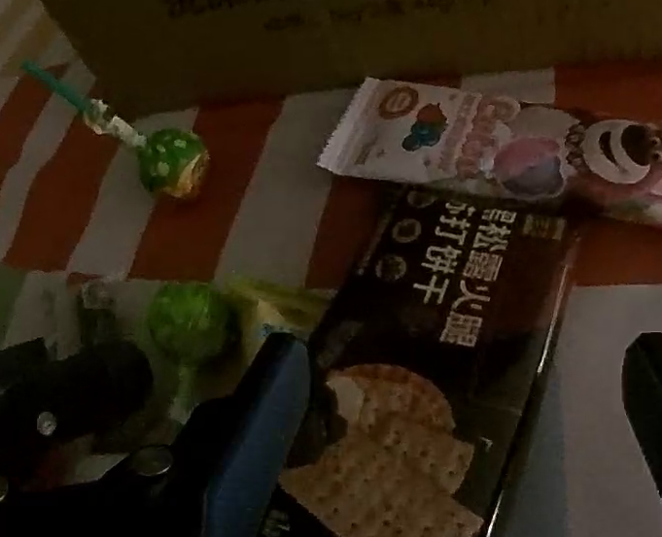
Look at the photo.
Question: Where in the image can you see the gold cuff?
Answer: The camera can't see the gold cuff from here.

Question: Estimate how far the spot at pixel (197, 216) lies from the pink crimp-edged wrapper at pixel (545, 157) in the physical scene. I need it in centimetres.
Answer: 11.5 centimeters

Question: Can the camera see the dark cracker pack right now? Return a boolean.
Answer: true

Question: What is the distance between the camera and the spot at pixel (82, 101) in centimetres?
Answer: 18.5 centimeters

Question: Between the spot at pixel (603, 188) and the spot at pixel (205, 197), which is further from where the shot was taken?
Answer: the spot at pixel (205, 197)

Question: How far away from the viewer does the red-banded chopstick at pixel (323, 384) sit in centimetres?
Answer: The camera can't see the red-banded chopstick from here.

